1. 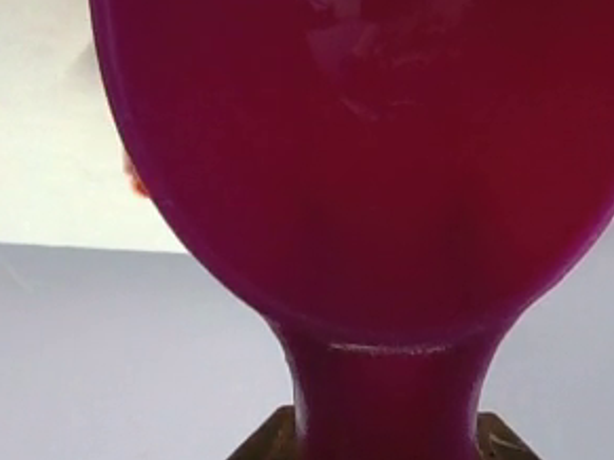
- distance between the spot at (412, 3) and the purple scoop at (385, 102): 1.0 centimeters
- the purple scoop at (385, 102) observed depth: 8.6 centimeters
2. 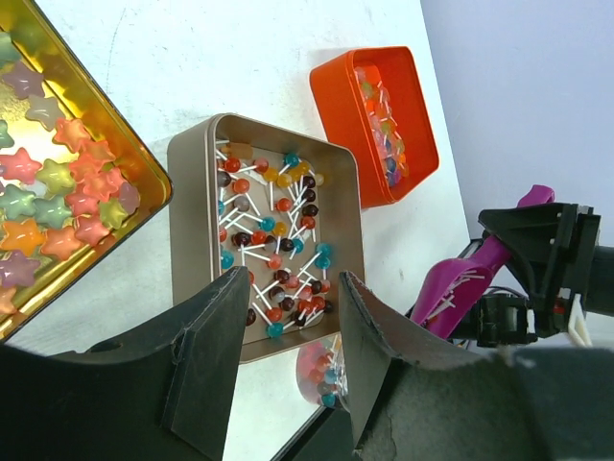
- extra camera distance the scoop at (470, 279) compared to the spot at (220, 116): 10.1 centimeters
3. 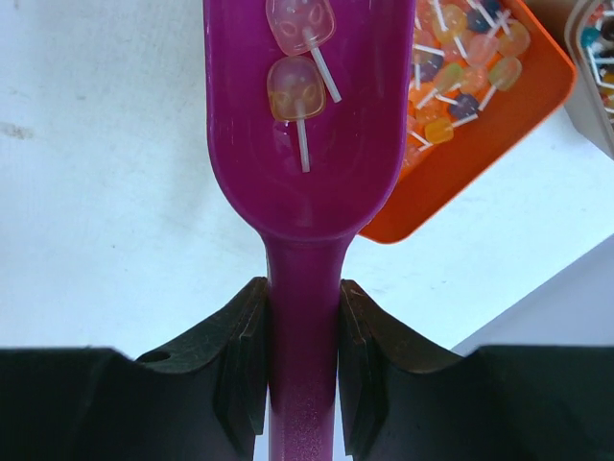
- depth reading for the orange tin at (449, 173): 30.7 centimeters
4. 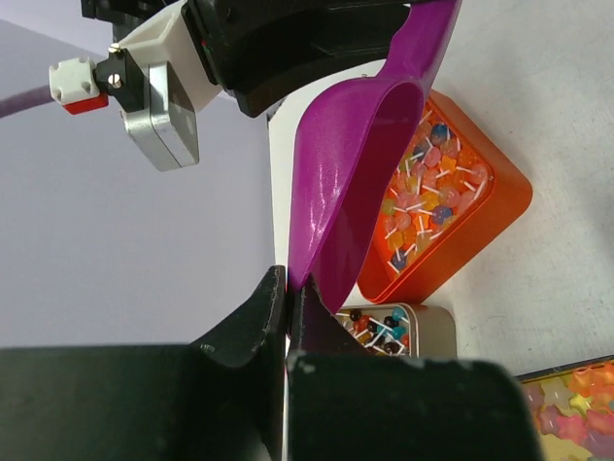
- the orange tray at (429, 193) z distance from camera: 42.0 centimeters
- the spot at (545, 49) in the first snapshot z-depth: 8.3 centimeters
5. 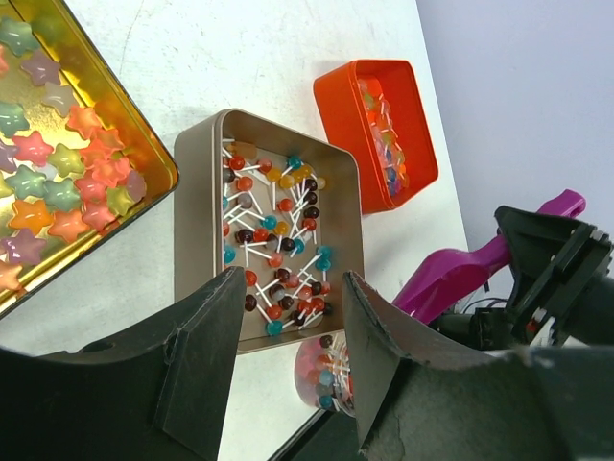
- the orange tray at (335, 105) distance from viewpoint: 44.4 centimeters
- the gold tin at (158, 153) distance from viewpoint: 24.6 centimeters
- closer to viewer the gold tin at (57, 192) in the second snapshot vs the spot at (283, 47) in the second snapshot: the gold tin at (57, 192) in the second snapshot
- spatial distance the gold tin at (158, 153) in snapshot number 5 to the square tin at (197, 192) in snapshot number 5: 4.2 centimeters
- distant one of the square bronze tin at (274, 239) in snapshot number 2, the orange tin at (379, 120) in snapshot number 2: the orange tin
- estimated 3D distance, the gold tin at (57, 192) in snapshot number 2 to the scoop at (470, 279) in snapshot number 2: 35.1 centimeters
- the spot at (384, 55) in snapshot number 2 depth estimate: 50.8 centimeters
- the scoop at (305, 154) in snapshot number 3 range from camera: 9.8 centimeters
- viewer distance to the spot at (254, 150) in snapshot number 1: 8.8 centimeters
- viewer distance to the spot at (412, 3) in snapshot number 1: 8.3 centimeters
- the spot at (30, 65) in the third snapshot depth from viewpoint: 23.3 centimeters
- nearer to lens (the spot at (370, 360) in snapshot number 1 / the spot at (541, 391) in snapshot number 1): the spot at (370, 360) in snapshot number 1
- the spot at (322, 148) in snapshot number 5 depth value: 37.5 centimeters
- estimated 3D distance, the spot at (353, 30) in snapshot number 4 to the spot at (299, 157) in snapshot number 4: 10.7 centimeters
